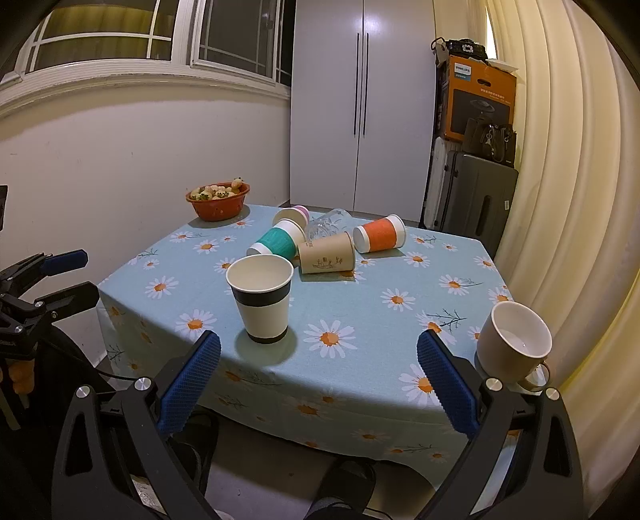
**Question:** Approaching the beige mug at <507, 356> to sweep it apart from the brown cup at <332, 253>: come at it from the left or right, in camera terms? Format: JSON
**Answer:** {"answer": "left"}

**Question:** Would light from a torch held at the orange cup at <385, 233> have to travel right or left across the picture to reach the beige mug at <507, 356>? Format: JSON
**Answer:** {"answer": "right"}

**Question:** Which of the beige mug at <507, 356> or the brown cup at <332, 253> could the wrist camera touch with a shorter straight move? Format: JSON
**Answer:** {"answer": "the beige mug"}

